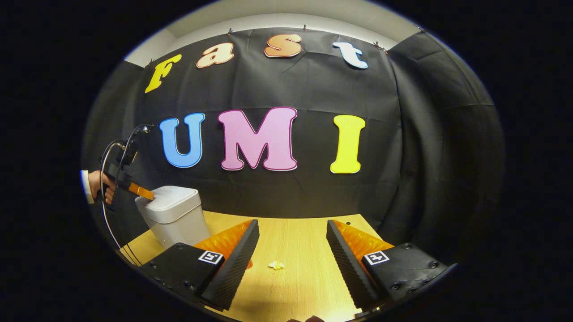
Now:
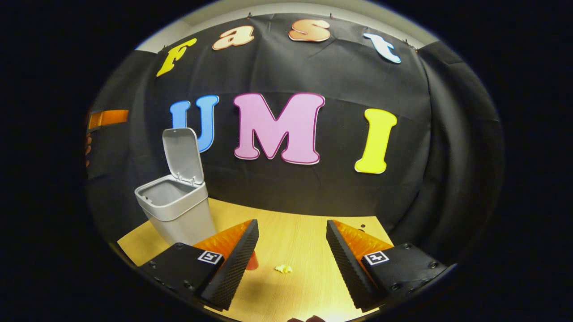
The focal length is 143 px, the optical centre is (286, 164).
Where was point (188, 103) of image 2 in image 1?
[176, 120]
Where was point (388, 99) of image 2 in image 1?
[356, 104]
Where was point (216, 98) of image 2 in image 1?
[202, 116]
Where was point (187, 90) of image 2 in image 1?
[175, 108]
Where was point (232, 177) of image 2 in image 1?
[221, 187]
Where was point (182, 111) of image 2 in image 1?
[172, 128]
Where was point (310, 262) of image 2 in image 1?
[301, 257]
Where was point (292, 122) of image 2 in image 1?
[270, 134]
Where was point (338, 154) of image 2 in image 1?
[313, 158]
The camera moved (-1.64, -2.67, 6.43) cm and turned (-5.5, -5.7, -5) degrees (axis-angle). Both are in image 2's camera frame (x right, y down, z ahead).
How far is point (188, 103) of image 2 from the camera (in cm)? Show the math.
Match in image 1: (176, 120)
Lens distortion: too large to triangulate
Depth by eye ≈ 48.2 cm
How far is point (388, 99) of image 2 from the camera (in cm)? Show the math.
Match in image 1: (356, 104)
Lens distortion: too large to triangulate
Depth by eye ≈ 41.0 cm
